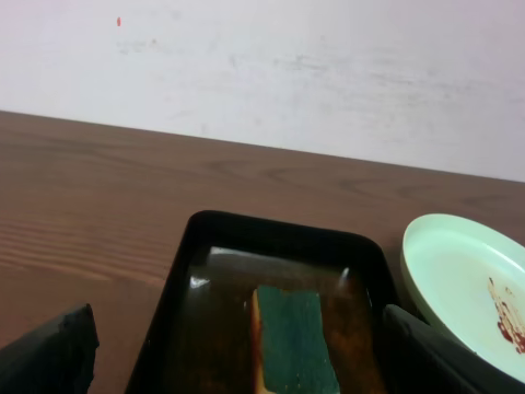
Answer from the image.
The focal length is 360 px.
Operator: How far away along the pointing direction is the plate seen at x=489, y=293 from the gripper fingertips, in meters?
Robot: Around 0.188 meters
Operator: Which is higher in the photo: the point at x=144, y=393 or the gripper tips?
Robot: The gripper tips
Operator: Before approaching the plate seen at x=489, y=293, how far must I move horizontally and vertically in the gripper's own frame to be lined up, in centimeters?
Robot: Right 24.0 centimeters; down 15.5 centimeters
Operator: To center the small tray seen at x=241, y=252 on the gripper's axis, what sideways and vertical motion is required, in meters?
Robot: Right 0.006 meters; down 0.138 meters
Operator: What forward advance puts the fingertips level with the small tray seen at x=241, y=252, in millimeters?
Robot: Around 232 millimeters
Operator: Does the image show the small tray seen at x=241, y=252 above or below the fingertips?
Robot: Above
